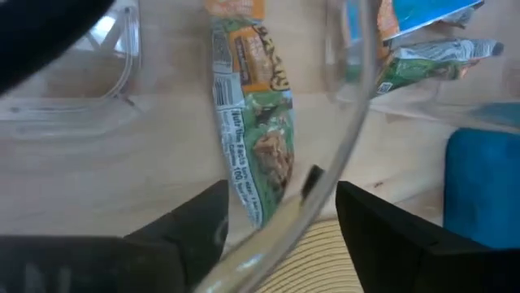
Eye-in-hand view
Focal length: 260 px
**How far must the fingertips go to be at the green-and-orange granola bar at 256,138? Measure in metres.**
0.03 metres

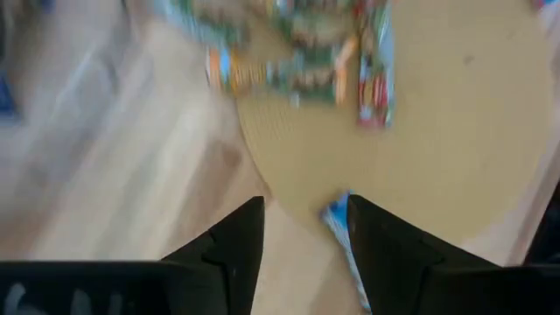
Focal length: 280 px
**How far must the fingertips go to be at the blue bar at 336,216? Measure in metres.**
0.18 metres

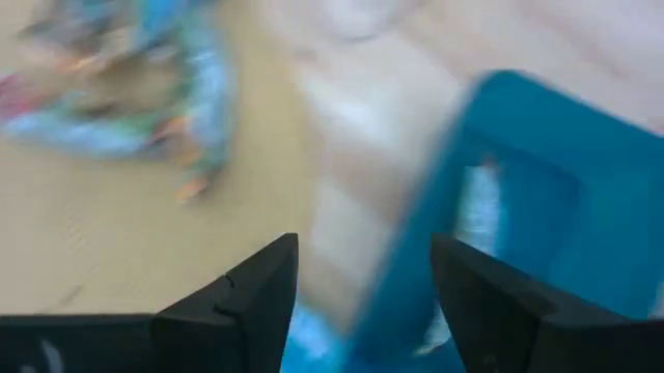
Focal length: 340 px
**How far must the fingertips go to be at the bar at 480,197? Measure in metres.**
0.14 metres

